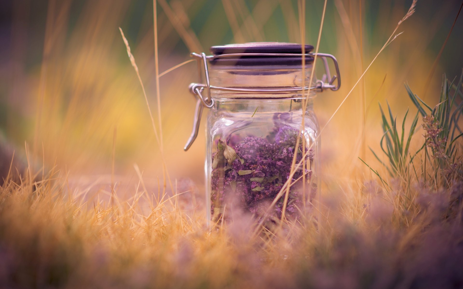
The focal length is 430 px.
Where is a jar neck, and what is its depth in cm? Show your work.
Location: (261, 81)
Opposite edges: (210, 81), (316, 80)
Apparent size = sqrt((316 - 210)**2 + (81 - 80)**2) = 106 px
Physical size ~ 5.6 cm
Depth = focal length * physical size / apparent size = 430 * 5.6 / 106 = 22.7 cm
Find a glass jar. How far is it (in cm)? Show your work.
Location: (261, 130)
Opposite edges: (260, 219), (261, 42)
Apparent size = sqrt((261 - 260)**2 + (219 - 42)**2) = 177 px
Physical size ~ 9.1 cm
Depth = focal length * physical size / apparent size = 430 * 9.1 / 177 = 22.1 cm
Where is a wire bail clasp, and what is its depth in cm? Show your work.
Location: (209, 101)
Opposite edges: (193, 95), (339, 67)
Apparent size = sqrt((339 - 193)**2 + (95 - 67)**2) = 149 px
Physical size ~ 8.4 cm
Depth = focal length * physical size / apparent size = 430 * 8.4 / 149 = 24.2 cm
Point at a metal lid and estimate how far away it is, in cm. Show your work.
Location: (260, 49)
Opposite edges: (209, 59), (313, 48)
Apparent size = sqrt((313 - 209)**2 + (59 - 48)**2) = 105 px
Physical size ~ 5.3 cm
Depth = focal length * physical size / apparent size = 430 * 5.3 / 105 = 21.7 cm
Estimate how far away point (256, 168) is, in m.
0.215
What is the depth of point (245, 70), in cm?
22.1
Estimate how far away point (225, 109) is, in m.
0.239
